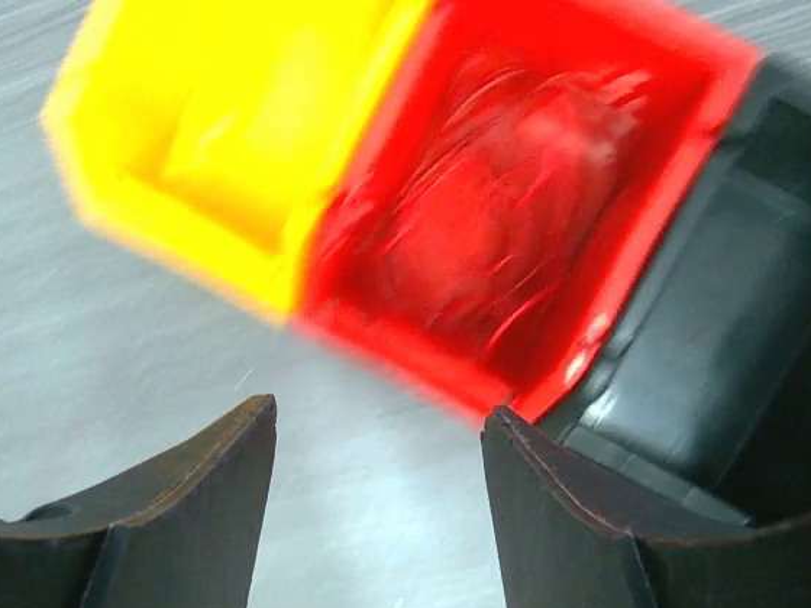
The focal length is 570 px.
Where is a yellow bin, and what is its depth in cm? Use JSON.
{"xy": [203, 122], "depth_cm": 30.5}
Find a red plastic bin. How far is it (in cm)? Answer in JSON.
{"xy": [698, 68], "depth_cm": 21.8}
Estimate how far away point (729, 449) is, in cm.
29.1
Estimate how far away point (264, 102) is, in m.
0.304
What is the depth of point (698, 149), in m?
0.214
